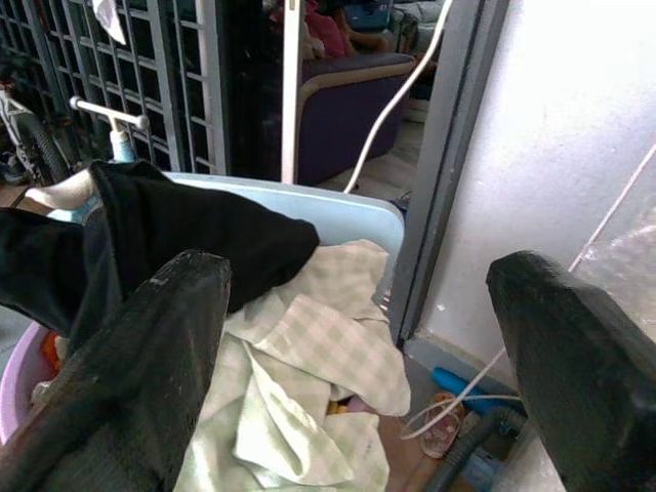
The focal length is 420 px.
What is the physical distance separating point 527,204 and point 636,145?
7.17 inches

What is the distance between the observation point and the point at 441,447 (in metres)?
0.85

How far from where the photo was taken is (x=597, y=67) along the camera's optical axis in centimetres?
61.4

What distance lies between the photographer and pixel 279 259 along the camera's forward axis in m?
0.33

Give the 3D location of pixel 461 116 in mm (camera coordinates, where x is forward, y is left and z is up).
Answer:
(729, -234, 211)

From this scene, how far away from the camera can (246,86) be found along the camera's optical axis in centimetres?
114.2

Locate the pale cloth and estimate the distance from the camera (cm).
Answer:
(308, 347), 29.5 cm

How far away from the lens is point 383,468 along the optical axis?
1.007 feet

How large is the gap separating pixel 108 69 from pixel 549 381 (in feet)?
5.02

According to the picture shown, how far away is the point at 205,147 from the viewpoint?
1232mm

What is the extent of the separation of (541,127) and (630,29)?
6.55 inches

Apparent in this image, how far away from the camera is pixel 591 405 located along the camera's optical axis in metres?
0.07

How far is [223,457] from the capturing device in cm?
24.3

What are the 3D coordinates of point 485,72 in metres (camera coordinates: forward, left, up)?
(0.696, -0.263, 0.275)

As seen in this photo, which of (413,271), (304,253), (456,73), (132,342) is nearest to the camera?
(132,342)

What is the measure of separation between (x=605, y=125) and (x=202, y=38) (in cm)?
89.7

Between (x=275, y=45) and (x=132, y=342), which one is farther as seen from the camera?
(x=275, y=45)

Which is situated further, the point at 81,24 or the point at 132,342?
the point at 81,24
